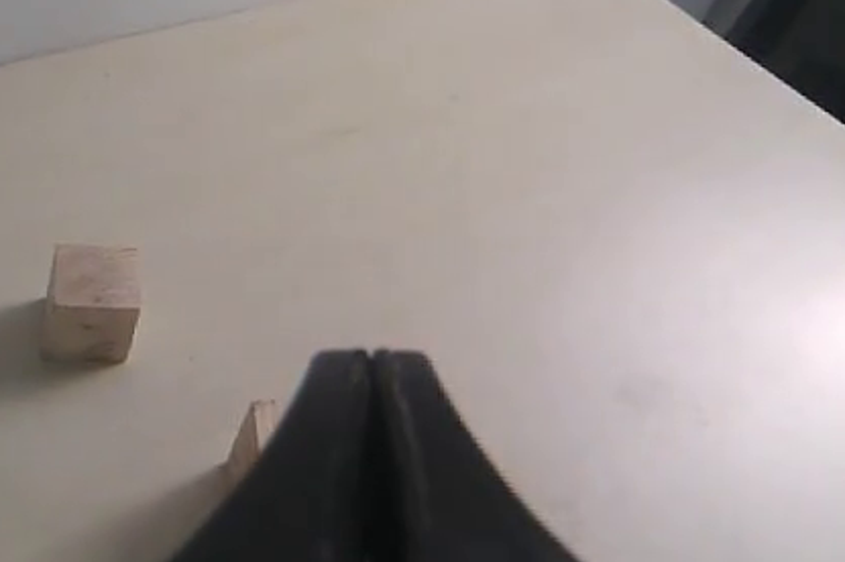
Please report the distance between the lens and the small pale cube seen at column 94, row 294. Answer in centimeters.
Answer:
46.2 centimeters
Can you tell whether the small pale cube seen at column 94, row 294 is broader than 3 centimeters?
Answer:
Yep
